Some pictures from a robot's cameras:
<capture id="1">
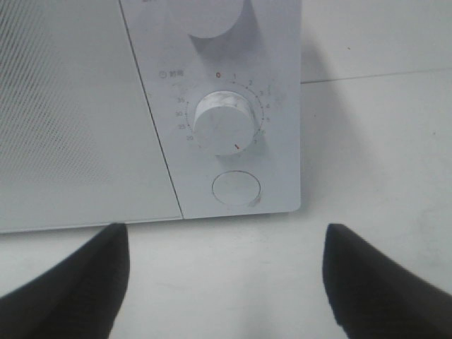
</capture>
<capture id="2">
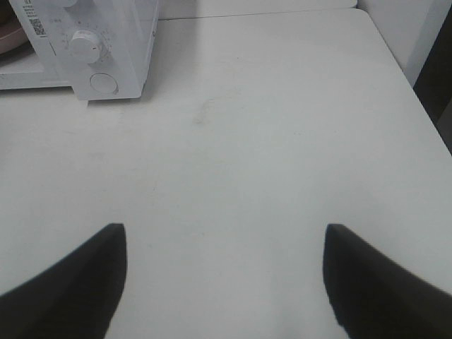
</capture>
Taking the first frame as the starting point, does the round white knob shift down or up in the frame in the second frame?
up
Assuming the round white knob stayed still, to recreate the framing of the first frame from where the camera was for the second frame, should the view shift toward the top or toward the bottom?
toward the top
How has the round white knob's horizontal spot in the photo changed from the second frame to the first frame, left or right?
right
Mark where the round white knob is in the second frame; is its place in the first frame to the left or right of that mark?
right
